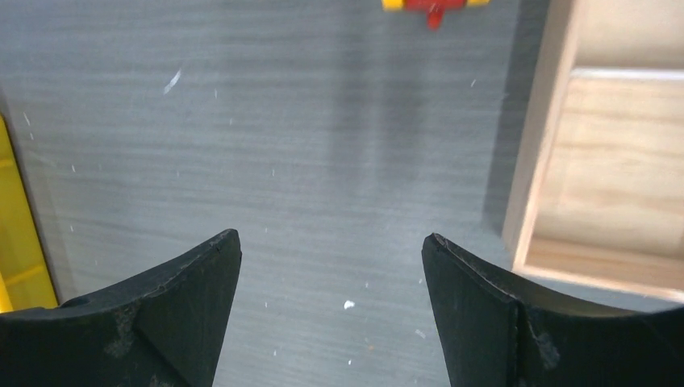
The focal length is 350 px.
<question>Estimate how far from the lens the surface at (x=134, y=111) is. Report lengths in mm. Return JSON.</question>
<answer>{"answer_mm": 309}</answer>
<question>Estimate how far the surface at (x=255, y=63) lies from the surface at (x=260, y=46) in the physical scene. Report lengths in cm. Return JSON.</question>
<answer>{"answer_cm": 1.3}</answer>
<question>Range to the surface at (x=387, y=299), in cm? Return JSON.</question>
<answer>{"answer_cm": 29.3}</answer>
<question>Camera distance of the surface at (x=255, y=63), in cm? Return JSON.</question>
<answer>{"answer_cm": 26.4}</answer>
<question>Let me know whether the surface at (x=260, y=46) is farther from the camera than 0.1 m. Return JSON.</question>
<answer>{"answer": true}</answer>
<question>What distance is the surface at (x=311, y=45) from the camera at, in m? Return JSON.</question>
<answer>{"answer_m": 0.248}</answer>
